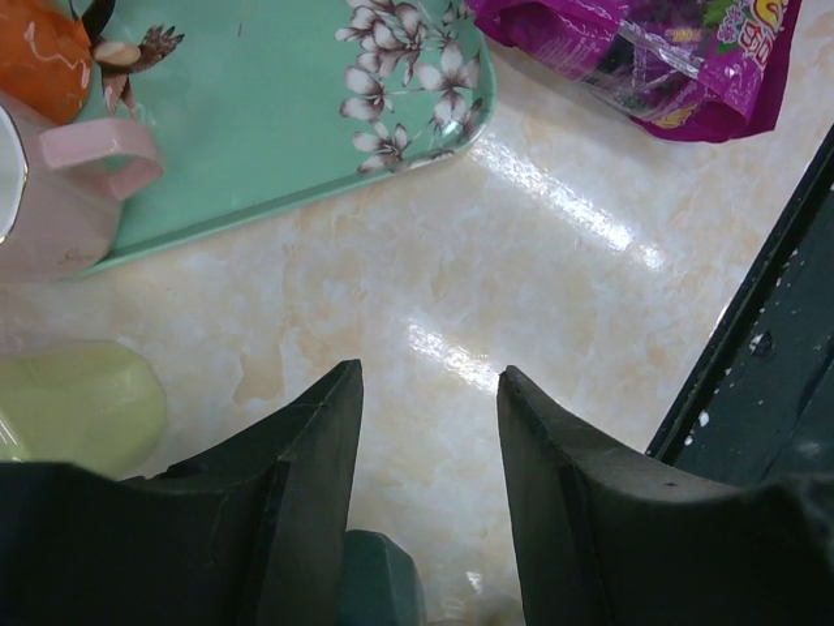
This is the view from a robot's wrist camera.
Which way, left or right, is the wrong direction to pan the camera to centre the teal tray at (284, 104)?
right

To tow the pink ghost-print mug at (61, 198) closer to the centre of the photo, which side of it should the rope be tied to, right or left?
right

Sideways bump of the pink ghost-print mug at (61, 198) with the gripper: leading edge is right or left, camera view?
left

